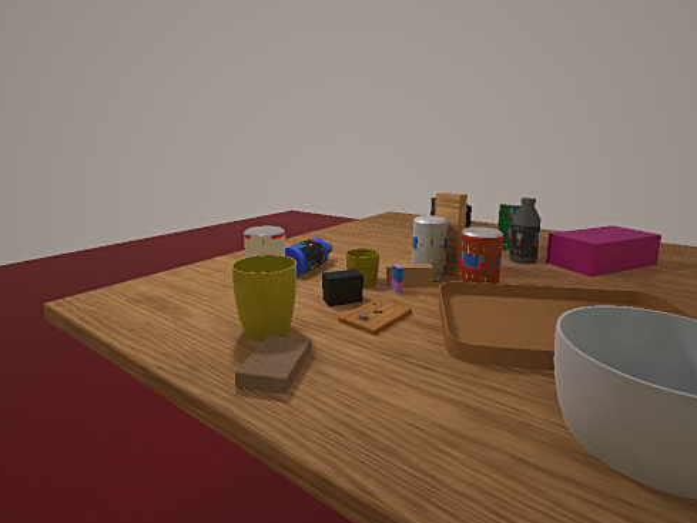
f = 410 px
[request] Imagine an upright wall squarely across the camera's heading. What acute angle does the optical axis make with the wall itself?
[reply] approx. 73°
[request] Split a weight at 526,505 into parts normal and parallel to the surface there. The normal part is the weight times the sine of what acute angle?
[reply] approx. 90°
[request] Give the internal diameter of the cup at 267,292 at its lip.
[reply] approx. 0.086 metres
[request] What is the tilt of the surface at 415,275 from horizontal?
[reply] approx. 89°
